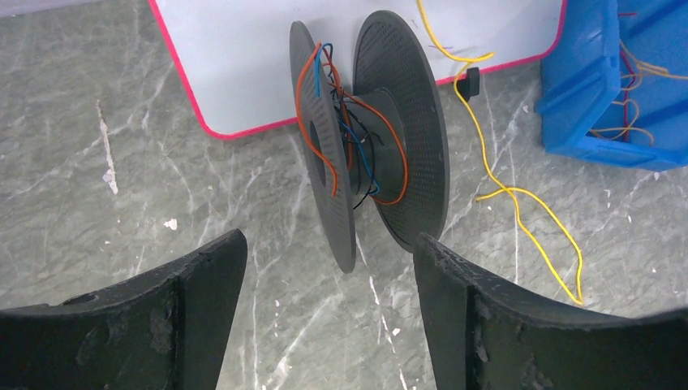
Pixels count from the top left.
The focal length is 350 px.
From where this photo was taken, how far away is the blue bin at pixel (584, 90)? 36.1 cm
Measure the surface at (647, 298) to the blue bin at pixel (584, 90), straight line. 26.6 cm
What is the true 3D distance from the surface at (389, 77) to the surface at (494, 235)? 24.0 cm
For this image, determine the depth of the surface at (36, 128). 35.9 cm
